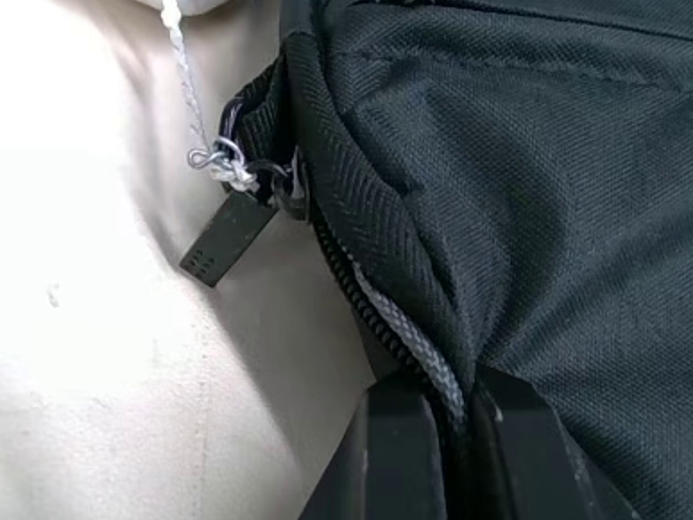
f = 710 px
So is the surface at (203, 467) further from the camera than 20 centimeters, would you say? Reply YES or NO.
NO
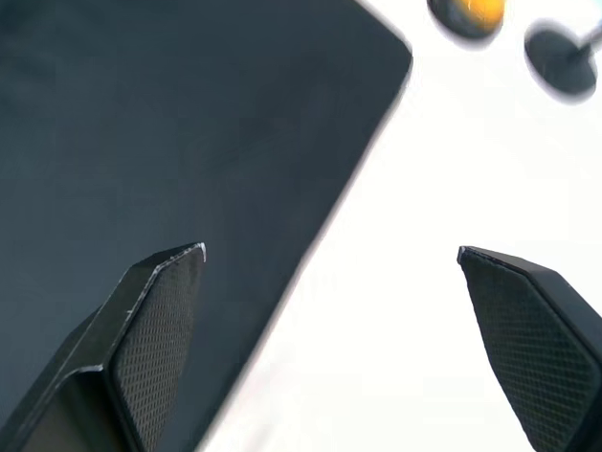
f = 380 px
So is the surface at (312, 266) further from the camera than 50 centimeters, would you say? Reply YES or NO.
NO
